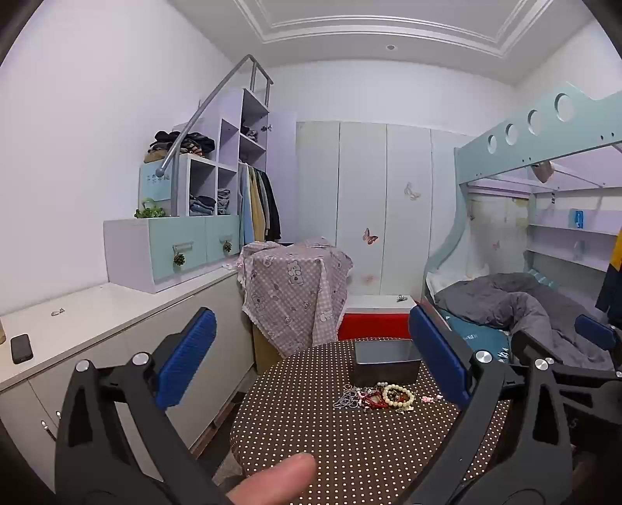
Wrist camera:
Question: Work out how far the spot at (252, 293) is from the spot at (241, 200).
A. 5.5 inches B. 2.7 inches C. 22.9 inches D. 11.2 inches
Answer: C

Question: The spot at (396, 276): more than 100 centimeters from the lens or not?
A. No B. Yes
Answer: B

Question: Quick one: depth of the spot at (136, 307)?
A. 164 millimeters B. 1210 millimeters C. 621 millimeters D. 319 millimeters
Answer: C

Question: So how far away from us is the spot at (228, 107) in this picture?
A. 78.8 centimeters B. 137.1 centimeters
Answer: B

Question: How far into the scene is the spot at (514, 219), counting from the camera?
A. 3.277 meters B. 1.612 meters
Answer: B

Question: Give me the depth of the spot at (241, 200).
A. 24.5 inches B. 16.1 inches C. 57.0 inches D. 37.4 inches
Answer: C

